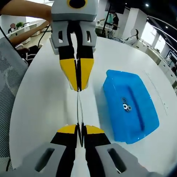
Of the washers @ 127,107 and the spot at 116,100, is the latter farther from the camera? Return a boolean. false
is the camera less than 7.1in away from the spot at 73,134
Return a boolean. true
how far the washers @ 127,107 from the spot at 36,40 132in
